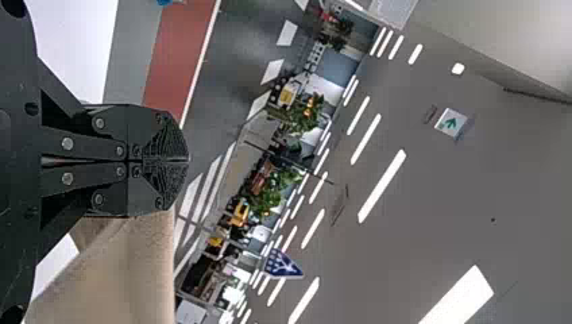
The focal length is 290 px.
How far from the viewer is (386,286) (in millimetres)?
2971

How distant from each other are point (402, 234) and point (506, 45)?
2055 mm

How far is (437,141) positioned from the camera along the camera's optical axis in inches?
131.15

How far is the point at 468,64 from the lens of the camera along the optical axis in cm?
228.8

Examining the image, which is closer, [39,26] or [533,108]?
[39,26]

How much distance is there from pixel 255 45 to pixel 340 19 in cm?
1008.9

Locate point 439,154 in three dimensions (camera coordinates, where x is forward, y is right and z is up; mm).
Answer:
(3172, 1668, 68)

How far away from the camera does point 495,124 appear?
8.104ft

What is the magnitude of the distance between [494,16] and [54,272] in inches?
92.20

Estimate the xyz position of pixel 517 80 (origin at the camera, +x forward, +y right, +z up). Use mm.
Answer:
(1981, 1584, 552)

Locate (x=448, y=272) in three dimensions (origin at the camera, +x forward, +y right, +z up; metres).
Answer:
(2.218, 1.243, -0.852)

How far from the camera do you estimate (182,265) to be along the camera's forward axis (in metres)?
7.44

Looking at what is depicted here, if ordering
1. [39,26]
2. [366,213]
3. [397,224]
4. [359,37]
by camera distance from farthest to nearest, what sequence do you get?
[359,37], [366,213], [397,224], [39,26]

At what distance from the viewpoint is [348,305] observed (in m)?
3.61

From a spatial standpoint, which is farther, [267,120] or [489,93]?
[267,120]

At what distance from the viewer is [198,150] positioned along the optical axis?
441.5cm

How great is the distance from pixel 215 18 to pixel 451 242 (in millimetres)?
2957

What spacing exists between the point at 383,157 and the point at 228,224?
634.2 cm

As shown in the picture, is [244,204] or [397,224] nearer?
[397,224]

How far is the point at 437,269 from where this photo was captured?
2354mm

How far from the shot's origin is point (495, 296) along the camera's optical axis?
1.75m

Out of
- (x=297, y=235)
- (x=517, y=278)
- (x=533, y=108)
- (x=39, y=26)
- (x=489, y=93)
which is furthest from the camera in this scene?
(x=297, y=235)

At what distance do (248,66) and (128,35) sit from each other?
129.19 inches
